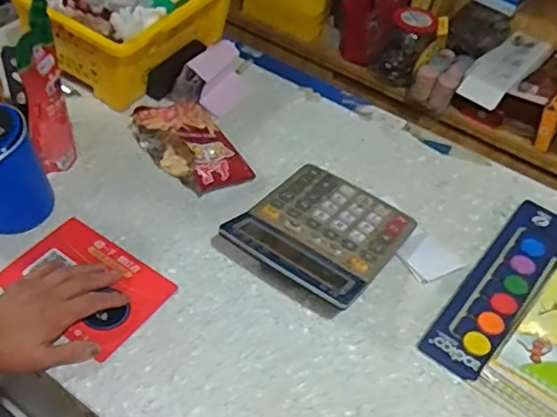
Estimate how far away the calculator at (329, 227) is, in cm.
65.0
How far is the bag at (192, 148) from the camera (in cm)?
72.6
